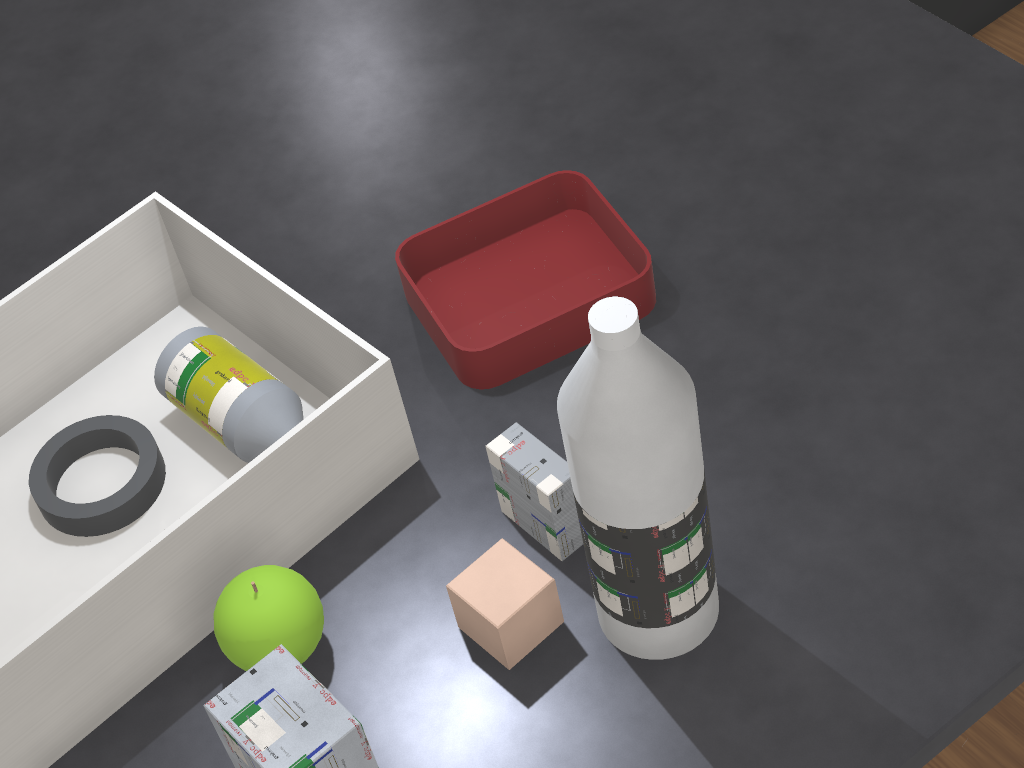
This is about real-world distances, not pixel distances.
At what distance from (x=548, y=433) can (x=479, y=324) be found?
135 millimetres

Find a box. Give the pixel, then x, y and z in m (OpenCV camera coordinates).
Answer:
(535, 490), at (0.017, 0.077, 1.331)

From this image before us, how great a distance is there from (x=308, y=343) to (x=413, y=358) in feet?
0.340

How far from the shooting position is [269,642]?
1300 millimetres

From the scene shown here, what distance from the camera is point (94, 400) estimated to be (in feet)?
5.104

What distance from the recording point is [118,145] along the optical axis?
1.780 m

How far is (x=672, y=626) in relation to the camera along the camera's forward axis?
50.45 inches

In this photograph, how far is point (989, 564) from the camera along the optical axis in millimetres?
1322

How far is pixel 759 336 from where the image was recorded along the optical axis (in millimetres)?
1497

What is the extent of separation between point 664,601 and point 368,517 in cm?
28.1

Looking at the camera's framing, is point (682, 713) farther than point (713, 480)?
No

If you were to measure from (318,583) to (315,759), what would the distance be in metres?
0.320

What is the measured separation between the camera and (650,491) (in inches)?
45.96

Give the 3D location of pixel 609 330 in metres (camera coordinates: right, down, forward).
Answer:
(0.058, -0.032, 1.100)

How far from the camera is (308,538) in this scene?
55.59 inches

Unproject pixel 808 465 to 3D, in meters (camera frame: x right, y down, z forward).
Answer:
(0.225, 0.062, 1.404)

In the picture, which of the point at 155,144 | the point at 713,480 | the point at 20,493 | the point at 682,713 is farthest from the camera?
the point at 155,144

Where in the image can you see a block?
(505, 603)

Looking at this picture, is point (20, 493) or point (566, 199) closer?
point (20, 493)
